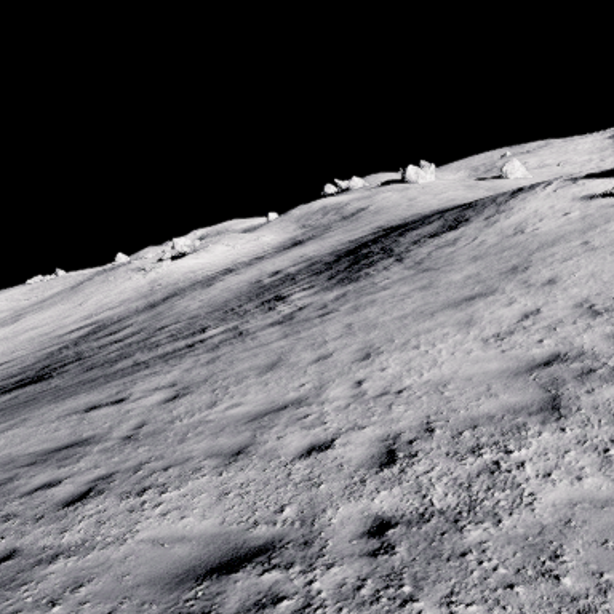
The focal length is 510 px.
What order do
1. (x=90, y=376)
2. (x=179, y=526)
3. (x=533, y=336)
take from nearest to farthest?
(x=179, y=526), (x=533, y=336), (x=90, y=376)

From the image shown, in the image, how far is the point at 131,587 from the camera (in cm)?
437

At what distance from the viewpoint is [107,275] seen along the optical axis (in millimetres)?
48204

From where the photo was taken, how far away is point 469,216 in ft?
76.2

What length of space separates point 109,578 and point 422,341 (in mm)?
7282

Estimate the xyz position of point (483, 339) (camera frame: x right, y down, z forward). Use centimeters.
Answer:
(316, 62, 977)

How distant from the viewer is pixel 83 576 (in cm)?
466

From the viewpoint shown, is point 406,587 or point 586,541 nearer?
point 406,587

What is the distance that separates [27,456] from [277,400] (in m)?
4.77

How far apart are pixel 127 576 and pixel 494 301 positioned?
9527 millimetres

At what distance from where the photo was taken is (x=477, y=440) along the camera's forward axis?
6290 millimetres

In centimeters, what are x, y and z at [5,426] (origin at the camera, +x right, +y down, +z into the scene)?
(-713, 282, 1123)

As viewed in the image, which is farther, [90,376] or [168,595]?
[90,376]

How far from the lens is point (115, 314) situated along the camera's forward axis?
33137 mm

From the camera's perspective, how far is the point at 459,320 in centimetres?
1100

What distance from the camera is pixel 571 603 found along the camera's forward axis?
3628 mm

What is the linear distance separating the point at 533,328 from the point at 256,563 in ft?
23.6

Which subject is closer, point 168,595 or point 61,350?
point 168,595

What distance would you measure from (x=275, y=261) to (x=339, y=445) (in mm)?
27305

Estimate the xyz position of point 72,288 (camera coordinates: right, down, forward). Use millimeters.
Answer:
(-23056, -1769, 47926)

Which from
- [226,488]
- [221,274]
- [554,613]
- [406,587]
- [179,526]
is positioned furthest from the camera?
[221,274]

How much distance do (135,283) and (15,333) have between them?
10.0 meters

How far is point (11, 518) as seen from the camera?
6.24 m
